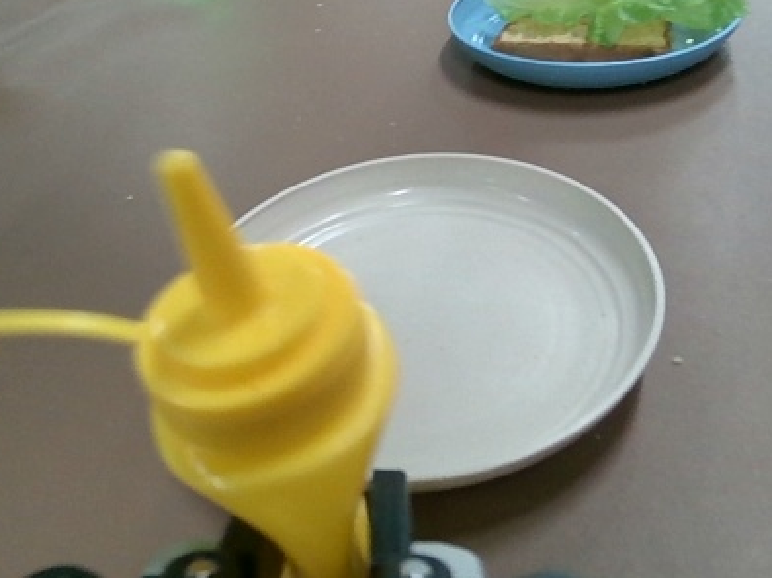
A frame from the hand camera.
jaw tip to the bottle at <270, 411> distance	60 millimeters
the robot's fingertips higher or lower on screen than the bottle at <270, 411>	lower
